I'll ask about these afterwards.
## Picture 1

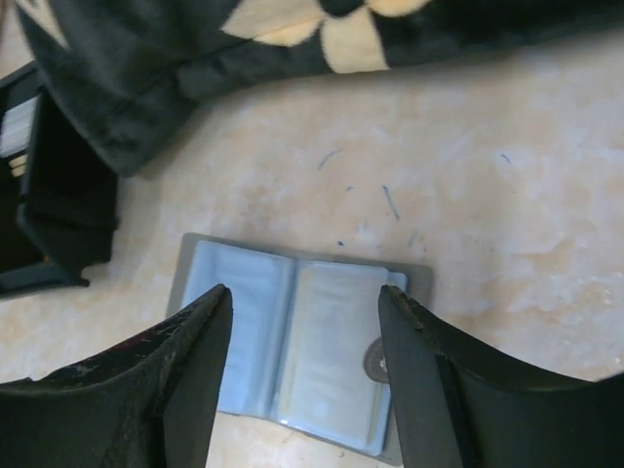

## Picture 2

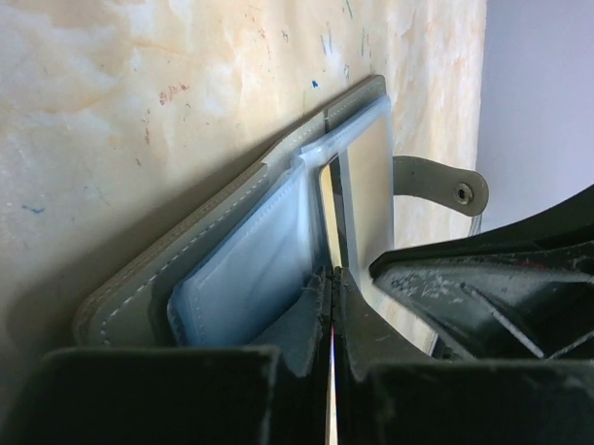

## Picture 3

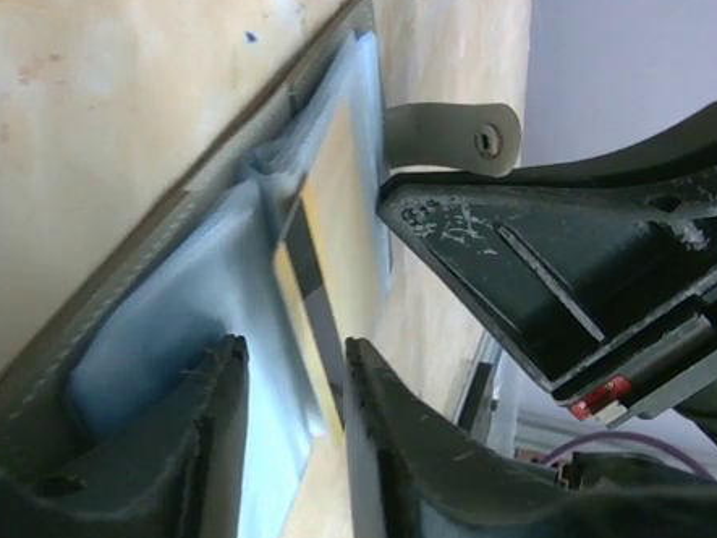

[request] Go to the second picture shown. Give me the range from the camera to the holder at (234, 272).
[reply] 9.8 centimeters
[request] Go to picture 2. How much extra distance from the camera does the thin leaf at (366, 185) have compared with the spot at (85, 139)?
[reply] 8.8 centimeters
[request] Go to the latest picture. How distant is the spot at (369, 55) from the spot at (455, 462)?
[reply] 14.8 centimeters
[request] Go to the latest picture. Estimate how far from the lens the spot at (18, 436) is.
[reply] 9.7 centimeters
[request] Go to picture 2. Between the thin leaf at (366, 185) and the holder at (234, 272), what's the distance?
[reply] 8.1 centimeters
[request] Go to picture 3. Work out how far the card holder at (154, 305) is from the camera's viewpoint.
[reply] 12.2 centimeters
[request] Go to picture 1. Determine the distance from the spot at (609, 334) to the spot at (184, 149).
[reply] 30.9 centimeters
